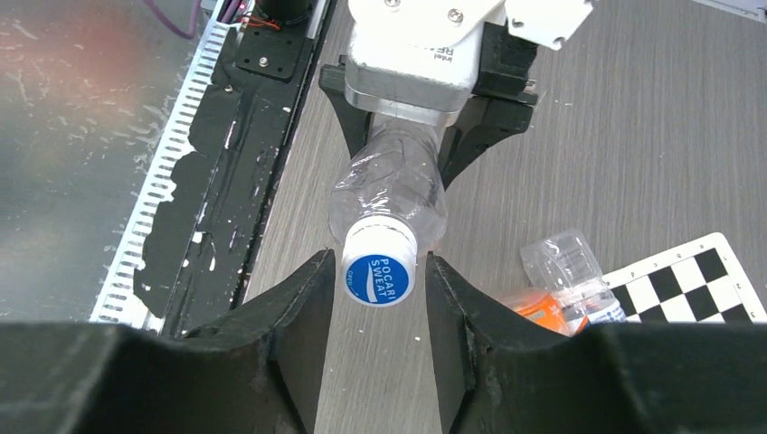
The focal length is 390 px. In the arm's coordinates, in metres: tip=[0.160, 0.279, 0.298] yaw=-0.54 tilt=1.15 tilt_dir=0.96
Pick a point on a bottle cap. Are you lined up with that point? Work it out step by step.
Bottle cap: at (379, 258)
Going straight down, the gripper lands at: (377, 262)
Gap right in the picture ≈ 0.000 m
Gap up in the picture ≈ 0.001 m
Picture right, in the arm's axes = (cos(yaw), sin(yaw)) = (cos(-0.54), sin(-0.54)) = (0.858, -0.514)
Picture up, in the arm's axes = (-sin(yaw), cos(yaw)) = (0.514, 0.858)
Move = gap right × picture right + gap up × picture up = 0.000 × (0.858, -0.514) + 0.001 × (0.514, 0.858) = (0.001, 0.001) m
Goal = tip + move = (0.160, 0.279) + (0.001, 0.001) = (0.161, 0.280) m
Length of the move = √(0.001² + 0.001²) = 0.001 m
Lined up (within 0.02 m)? 0.001 < 0.02, so yes
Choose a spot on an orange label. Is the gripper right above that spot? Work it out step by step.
Orange label: at (542, 312)
Going straight down, the gripper lands at: (377, 262)
Gap right in the picture ≈ 0.194 m
Gap up in the picture ≈ -0.012 m
Picture right, in the arm's axes = (cos(yaw), sin(yaw)) = (cos(-0.54), sin(-0.54)) = (0.858, -0.514)
Picture up, in the arm's axes = (-sin(yaw), cos(yaw)) = (0.514, 0.858)
Move = gap right × picture right + gap up × picture up = 0.194 × (0.858, -0.514) + (-0.012) × (0.514, 0.858) = (0.160, -0.110) m
Goal = tip + move = (0.160, 0.279) + (0.160, -0.110) = (0.320, 0.169) m
Length of the move = √(0.160² + (-0.110)²) = 0.194 m
Lined up (within 0.02 m)? 0.194 ≥ 0.02, so no
